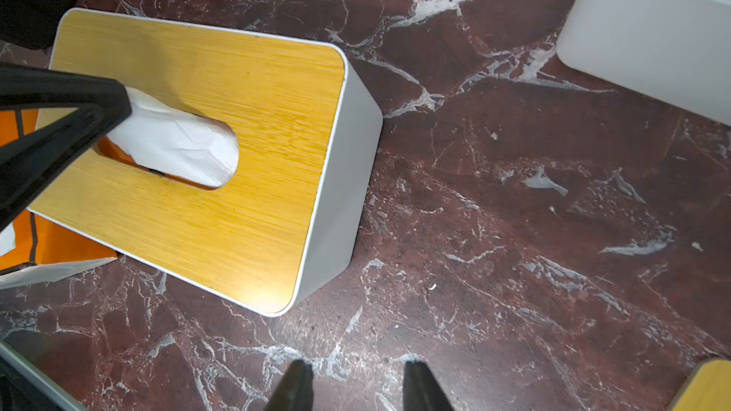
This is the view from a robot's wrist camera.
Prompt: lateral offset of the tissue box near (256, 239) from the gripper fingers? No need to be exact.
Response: Left 2 inches.

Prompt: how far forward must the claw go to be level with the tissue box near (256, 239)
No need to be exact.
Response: 3 inches.

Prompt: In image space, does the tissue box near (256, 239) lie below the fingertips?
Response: No.

